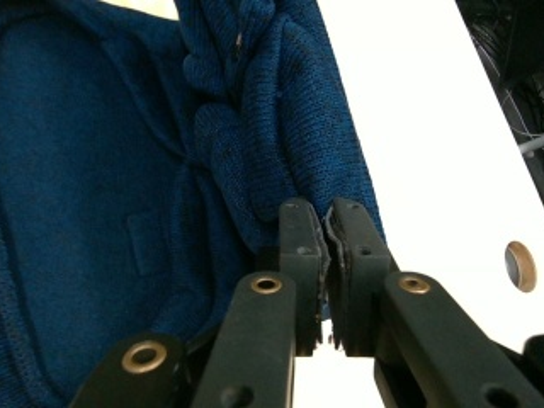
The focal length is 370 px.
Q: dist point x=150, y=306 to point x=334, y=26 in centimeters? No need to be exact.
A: ~27 cm
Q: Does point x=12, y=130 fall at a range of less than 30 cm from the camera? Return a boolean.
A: True
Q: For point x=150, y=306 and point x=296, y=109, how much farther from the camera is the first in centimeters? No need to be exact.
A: ~6 cm
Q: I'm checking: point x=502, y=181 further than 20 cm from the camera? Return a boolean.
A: True
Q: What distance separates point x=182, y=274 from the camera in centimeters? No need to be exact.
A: ~20 cm
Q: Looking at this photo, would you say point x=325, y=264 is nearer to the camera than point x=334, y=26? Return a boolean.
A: True
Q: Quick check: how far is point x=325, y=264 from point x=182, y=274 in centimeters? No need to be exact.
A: ~13 cm
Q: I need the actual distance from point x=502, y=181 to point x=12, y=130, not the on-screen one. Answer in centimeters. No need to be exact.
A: ~42 cm
